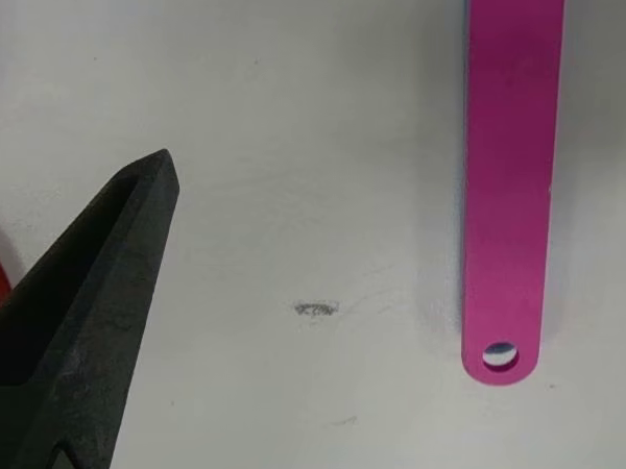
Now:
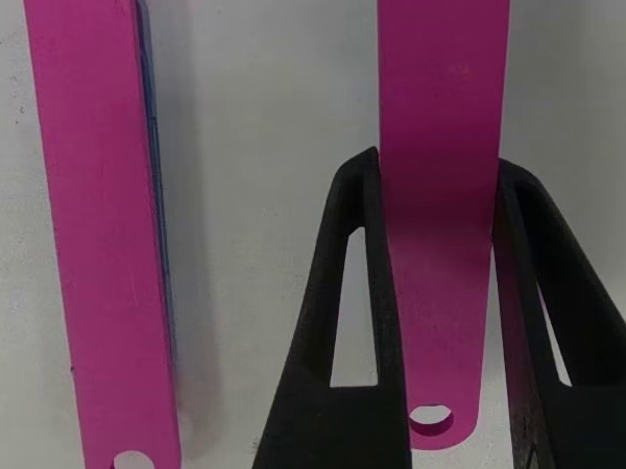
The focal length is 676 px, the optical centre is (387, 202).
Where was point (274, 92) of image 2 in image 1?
out of view
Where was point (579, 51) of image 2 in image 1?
out of view
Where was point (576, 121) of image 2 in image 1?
out of view
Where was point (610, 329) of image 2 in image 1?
on the gripper
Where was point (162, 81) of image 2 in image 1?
out of view
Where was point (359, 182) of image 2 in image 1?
on the gripper
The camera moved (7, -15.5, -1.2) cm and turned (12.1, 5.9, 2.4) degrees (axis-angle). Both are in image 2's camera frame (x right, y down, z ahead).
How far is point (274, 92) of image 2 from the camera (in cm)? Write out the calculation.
In image 1: out of view, so can't triangulate
Estimated depth: about 14.5 cm
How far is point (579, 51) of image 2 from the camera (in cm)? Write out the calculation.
In image 1: out of view, so can't triangulate
Estimated depth: about 15.0 cm
